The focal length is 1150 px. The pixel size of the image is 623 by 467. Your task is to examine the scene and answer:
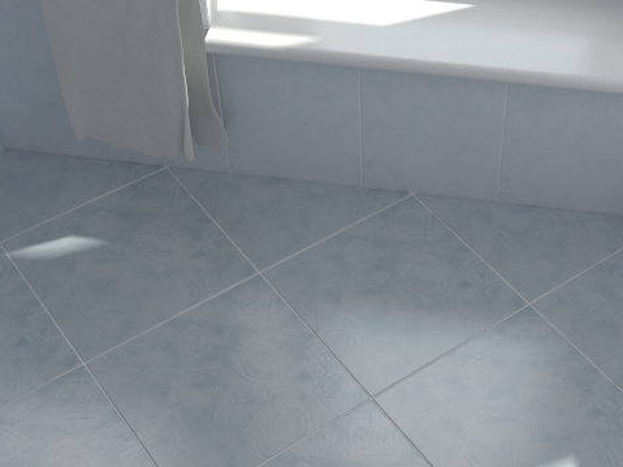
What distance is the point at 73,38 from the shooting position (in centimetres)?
196

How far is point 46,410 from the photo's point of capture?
1850mm

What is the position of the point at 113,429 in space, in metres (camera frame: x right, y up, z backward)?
(-0.30, -0.30, -1.82)

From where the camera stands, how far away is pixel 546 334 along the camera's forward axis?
6.22 ft

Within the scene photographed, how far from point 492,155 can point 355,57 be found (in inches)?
12.6

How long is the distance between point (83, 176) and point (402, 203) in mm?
602

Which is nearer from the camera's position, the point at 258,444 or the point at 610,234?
the point at 258,444

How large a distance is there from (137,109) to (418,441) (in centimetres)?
75

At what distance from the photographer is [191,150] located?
2066 mm

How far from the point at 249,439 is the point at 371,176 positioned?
585 millimetres

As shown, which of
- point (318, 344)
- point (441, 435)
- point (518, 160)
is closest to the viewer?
point (441, 435)

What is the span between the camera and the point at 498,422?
178 cm

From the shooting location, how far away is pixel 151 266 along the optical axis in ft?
6.73

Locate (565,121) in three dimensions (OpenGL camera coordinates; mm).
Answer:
(434, 192, -1949)

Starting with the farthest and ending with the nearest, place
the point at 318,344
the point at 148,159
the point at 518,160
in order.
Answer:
the point at 148,159
the point at 518,160
the point at 318,344

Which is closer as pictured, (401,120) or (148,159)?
(401,120)

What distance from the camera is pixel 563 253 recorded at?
2021 mm

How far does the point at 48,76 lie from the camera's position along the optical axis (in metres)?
2.12

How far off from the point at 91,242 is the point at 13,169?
0.85 ft

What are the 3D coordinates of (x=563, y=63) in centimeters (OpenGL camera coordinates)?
(41, 28, -186)

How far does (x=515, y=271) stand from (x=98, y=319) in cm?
72

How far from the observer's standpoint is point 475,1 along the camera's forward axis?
199 cm

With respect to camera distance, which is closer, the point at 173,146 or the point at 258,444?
the point at 258,444
